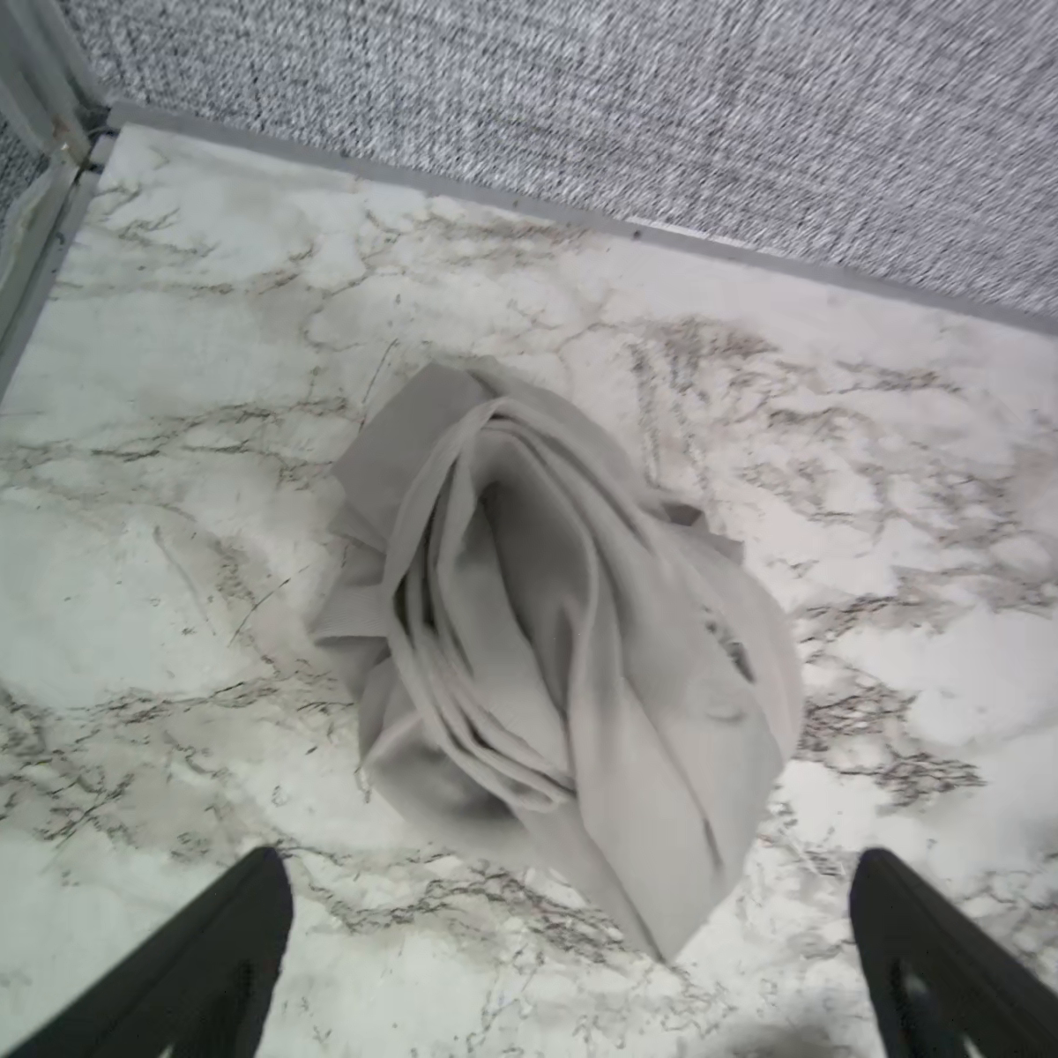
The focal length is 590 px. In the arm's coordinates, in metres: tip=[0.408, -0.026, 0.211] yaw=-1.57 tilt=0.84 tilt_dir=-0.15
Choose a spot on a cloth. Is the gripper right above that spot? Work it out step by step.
Cloth: pixel (565, 655)
Going straight down, the gripper lands at: (487, 814)
Offset right in the image ≈ 0.019 m
Offset up in the image ≈ 0.052 m
Image right, in the arm's axes = (cos(yaw), sin(yaw)) = (cos(-1.57), sin(-1.57)) = (0.001, -1.000)
Image up, in the arm's axes = (-sin(yaw), cos(yaw)) = (1.000, 0.001)
Move = offset right × image right + offset up × image up = 0.019 × (0.001, -1.000) + 0.052 × (1.000, 0.001) = (0.052, -0.019) m
New position = tip + move = (0.408, -0.026) + (0.052, -0.019) = (0.460, -0.045) m
Length of the move = √(0.052² + (-0.019)²) = 0.055 m
Lined up (within 0.02 m)? 0.055 ≥ 0.02, so no
